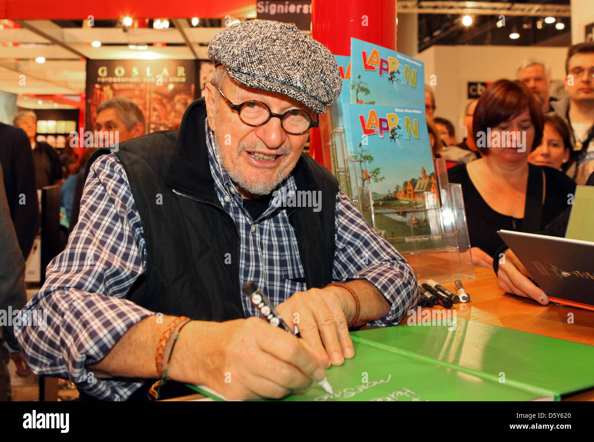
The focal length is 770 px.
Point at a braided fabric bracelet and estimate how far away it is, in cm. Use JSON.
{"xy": [164, 376], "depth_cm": 81.4}
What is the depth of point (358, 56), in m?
1.271
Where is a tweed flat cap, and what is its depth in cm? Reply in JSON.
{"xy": [278, 61], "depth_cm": 99.3}
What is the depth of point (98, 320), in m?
0.828
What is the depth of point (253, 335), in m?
0.767
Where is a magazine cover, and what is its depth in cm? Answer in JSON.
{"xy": [392, 168], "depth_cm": 129.3}
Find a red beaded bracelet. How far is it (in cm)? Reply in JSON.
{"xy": [356, 302], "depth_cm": 99.4}
